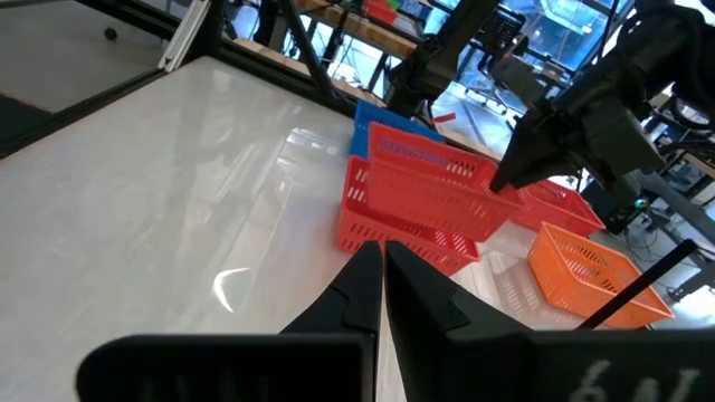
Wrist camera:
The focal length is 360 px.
What's the z-distance of point 559,306 from the camera? -> By my estimate, point 559,306 is 0.454 meters from the camera.
What's the range from the camera to point 378,102? -> In camera coordinates, point 378,102 has a depth of 0.756 meters.
Who's farther from the camera here, point 84,66 or point 196,322? -> From the camera's viewpoint, the farther of point 84,66 and point 196,322 is point 84,66.
Give me the range from the camera to point 165,287. -> The z-distance from the camera to point 165,287 is 0.273 meters.
Is point 83,300 further back in the scene than point 164,93? -> no
I want to know how far point 196,322 is from point 83,300. -> In the real scene, point 196,322 and point 83,300 are separated by 0.073 meters, point to point.
need distance point 164,93 to point 165,287 -> Taking depth into account, point 164,93 and point 165,287 are 0.319 meters apart.
